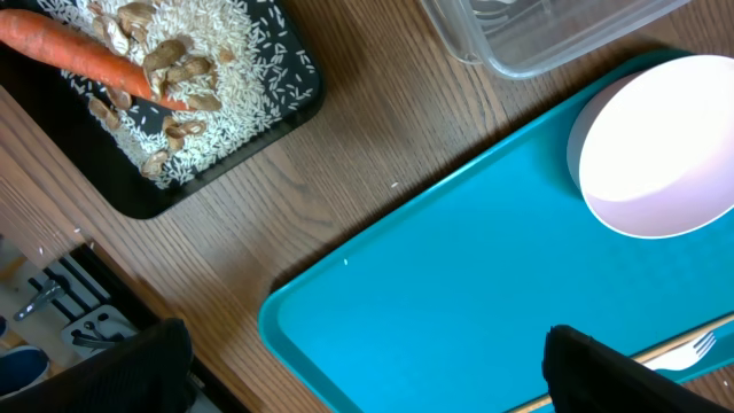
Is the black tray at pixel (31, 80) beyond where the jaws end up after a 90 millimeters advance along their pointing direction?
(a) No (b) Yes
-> b
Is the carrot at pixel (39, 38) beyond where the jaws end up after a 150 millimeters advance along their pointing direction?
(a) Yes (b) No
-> a
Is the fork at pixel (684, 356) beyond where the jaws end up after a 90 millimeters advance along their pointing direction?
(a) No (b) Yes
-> b
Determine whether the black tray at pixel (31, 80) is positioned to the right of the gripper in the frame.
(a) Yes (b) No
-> b
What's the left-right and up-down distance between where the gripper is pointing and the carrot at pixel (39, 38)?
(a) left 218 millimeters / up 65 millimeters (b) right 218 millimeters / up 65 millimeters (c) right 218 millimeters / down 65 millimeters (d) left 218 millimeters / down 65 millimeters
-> a
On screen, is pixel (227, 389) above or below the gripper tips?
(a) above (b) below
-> b
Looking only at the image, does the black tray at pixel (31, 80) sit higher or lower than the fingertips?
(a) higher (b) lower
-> a
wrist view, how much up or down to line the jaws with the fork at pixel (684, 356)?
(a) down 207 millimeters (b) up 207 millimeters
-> a
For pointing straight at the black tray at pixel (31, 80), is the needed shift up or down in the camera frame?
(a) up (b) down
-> a
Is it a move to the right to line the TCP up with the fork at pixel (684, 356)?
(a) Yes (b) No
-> a
